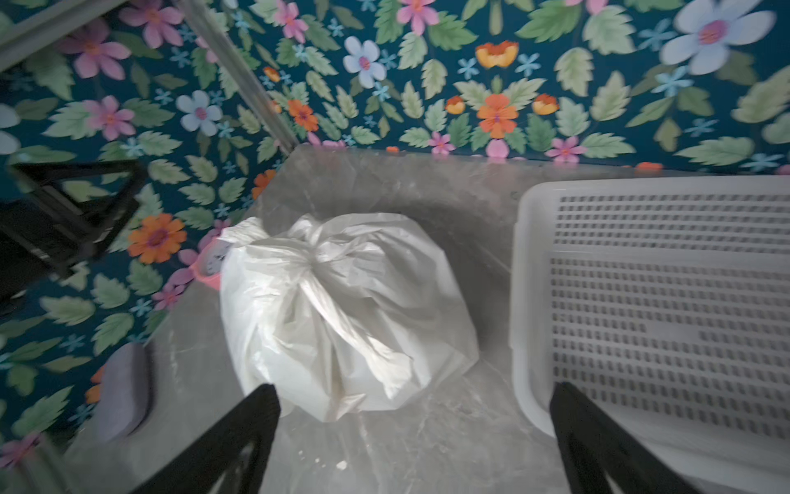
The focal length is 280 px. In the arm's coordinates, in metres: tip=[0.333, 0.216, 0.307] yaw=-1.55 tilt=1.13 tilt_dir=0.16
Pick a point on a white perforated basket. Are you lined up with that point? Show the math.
White perforated basket: at (651, 294)
Spot straight below the gripper: (480, 447)
Gap right in the picture ≈ 0.231 m
Gap up in the picture ≈ 0.145 m
Picture right, in the arm's axes = (cos(yaw), sin(yaw)) = (cos(-1.55), sin(-1.55)) = (0.021, -1.000)
Picture up, in the arm's axes = (-sin(yaw), cos(yaw)) = (1.000, 0.021)
Move = gap right * picture right + gap up * picture up = 0.231 * (0.021, -1.000) + 0.145 * (1.000, 0.021) = (0.150, -0.228) m
New position = tip + move = (0.333, 0.216) + (0.150, -0.228) = (0.483, -0.012) m
Length of the move = sqrt(0.150^2 + (-0.228)^2) = 0.273 m
Lined up (within 0.02 m)? 0.273 >= 0.02, so no
